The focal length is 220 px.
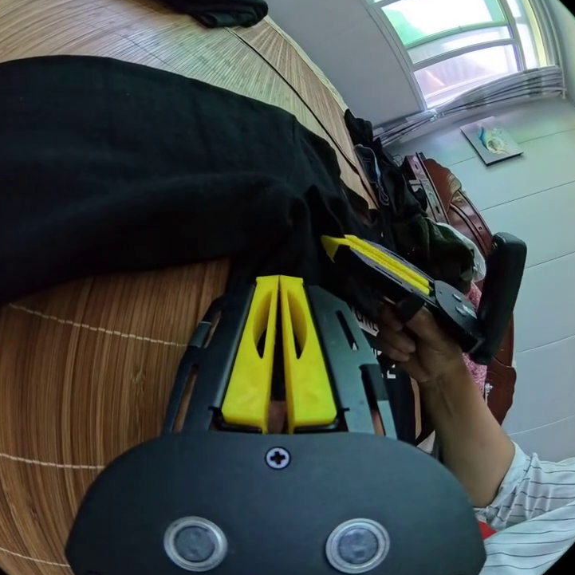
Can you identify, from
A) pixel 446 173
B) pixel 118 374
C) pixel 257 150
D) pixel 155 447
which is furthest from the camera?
pixel 446 173

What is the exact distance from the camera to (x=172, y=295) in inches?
5.96

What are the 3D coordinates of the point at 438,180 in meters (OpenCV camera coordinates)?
(1.682, -1.172, 1.997)

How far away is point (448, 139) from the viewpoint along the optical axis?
2.073 metres

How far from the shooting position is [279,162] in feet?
0.938

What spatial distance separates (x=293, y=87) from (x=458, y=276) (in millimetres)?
875

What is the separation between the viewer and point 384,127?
2.325m

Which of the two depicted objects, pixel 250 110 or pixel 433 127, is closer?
pixel 250 110

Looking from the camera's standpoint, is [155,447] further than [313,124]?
No

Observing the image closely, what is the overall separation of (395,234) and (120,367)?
0.991 m

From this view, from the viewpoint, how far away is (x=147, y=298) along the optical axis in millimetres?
136

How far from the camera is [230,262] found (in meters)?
0.197

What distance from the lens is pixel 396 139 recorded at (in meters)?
2.402

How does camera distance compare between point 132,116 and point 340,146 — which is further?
point 340,146

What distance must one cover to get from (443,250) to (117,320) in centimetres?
105.0

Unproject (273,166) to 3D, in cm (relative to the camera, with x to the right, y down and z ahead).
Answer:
(-1.8, -16.2, 27.5)

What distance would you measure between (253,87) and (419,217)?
90.9 centimetres

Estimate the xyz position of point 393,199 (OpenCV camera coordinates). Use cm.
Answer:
(46.0, -37.6, 86.5)

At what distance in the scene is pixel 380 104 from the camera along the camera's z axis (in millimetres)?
2049

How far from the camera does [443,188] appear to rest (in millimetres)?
1957

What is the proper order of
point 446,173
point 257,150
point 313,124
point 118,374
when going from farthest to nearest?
point 446,173 > point 313,124 > point 257,150 > point 118,374

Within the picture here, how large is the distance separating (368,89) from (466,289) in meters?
2.546

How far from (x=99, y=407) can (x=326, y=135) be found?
2.395 ft
